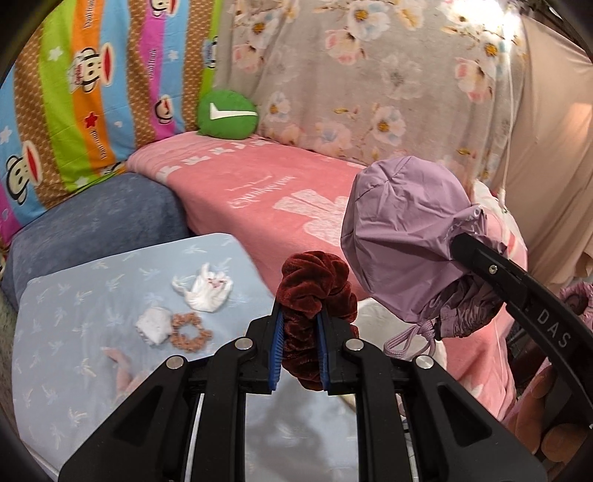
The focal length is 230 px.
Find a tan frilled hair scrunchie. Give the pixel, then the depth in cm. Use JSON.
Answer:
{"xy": [191, 332], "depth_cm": 33.0}

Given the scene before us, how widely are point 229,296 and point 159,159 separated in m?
0.740

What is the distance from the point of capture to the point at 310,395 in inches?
11.09

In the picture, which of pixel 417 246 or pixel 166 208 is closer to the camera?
pixel 417 246

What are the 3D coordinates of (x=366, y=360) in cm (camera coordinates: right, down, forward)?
(2.2, 4.0, 6.7)

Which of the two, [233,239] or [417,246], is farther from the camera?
[233,239]

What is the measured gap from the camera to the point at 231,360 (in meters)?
0.068

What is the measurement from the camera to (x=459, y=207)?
12.1cm

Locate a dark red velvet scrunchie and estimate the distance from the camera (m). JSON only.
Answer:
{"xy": [315, 289], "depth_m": 0.104}

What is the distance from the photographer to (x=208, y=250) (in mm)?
498

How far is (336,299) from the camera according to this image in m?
0.119

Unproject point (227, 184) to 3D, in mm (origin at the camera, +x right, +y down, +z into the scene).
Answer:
(-231, -181, 670)

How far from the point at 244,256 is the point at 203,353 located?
246 millimetres

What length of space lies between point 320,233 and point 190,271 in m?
0.306

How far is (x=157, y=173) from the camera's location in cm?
72.0

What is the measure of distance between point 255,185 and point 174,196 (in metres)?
0.314

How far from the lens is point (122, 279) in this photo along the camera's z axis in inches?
14.50

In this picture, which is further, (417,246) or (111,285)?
(111,285)

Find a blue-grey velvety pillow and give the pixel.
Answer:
[93, 223]

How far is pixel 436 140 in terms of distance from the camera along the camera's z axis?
77.1 centimetres

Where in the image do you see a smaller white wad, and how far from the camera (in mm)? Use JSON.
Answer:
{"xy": [152, 326], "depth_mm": 282}
